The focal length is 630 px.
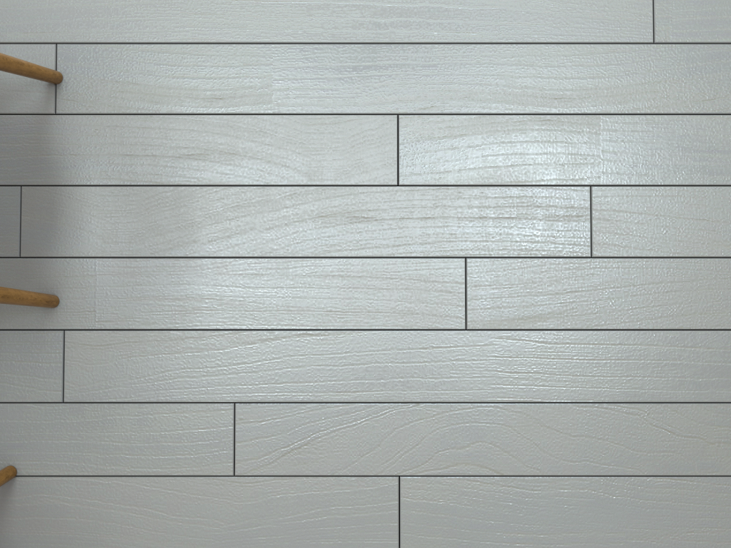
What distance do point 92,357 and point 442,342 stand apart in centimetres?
63

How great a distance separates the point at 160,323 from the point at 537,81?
81 cm

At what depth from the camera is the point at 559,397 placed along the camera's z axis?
1140 mm

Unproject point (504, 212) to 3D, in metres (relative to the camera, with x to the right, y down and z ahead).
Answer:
(0.25, -0.08, 1.15)

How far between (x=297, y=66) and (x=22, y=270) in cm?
62

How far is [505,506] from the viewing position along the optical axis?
3.72 ft

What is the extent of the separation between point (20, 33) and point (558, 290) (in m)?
1.09

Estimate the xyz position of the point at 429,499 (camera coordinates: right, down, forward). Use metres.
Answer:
(0.11, 0.44, 1.13)

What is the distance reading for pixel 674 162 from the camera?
115 centimetres

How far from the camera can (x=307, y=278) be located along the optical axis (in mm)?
1145

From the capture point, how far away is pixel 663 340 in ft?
3.75

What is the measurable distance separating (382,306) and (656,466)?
0.57m

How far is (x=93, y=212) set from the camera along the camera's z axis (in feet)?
3.77

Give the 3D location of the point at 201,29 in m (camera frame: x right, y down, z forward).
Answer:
(-0.30, -0.41, 1.16)

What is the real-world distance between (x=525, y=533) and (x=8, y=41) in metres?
1.30

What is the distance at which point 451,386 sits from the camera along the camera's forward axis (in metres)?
1.14

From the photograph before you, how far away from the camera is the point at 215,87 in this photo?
45.6 inches

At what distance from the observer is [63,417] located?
3.74 feet
